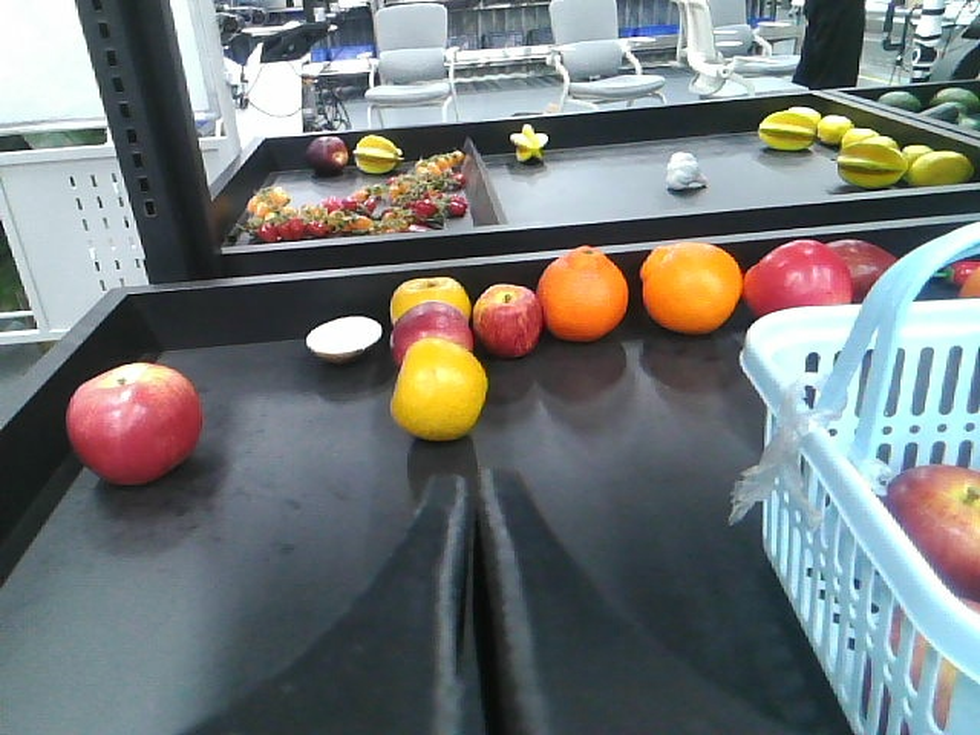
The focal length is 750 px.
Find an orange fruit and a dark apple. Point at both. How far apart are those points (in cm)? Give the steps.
Orange fruit: at (584, 291), depth ≈ 72.9 cm
Dark apple: at (133, 420), depth ≈ 54.6 cm
Difference in the image plane ≈ 36.6 cm
Depth difference = 72.9 - 54.6 = 18.3 cm
Total distance = √(difference in the image plane² + depth difference²) = √(36.6² + 18.3²) = 40.9 cm
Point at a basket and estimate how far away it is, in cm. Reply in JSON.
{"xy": [873, 389], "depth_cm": 30.7}
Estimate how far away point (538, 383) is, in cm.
69.9
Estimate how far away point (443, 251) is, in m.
0.896
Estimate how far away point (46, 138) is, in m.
1.365
